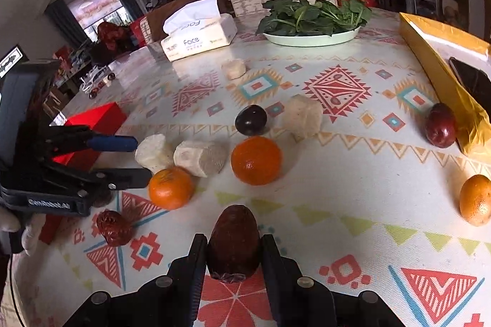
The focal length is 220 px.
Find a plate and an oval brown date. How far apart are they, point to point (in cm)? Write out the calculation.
Plate: at (312, 40), depth ≈ 24.5 cm
Oval brown date: at (233, 252), depth ≈ 10.6 cm
Difference across the image ≈ 26.4 cm
Depth difference = 24.5 - 10.6 = 13.9 cm
Distance = √(difference across the image² + depth difference²) = √(26.4² + 13.9²) = 29.8 cm
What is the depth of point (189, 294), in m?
0.077
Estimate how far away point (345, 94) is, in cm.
18.2
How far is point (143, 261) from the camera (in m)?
0.152
